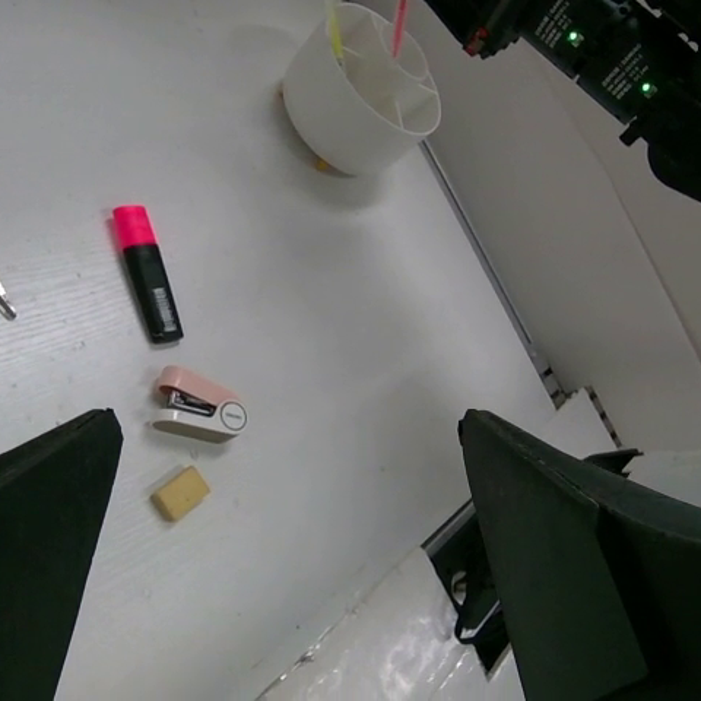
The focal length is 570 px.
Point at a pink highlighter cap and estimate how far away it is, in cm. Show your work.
Pixel: (130, 219)
Edge pixels: (116, 228), (151, 223)
Size in the image = √((151 − 116)² + (228 − 223)²) = 35 px
Actual size ≈ 2.5 cm
Depth = focal length × actual size / size in the image = 570 × 2.5 / 35 = 40.7 cm
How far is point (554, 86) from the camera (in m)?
0.680
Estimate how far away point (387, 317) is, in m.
0.574
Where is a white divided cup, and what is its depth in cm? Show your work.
Pixel: (361, 110)
Edge pixels: (307, 43), (415, 144)
Size in the image = √((415 − 307)² + (144 − 43)²) = 148 px
Actual size ≈ 13.6 cm
Depth = focal length × actual size / size in the image = 570 × 13.6 / 148 = 52.4 cm
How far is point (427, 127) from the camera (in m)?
0.569
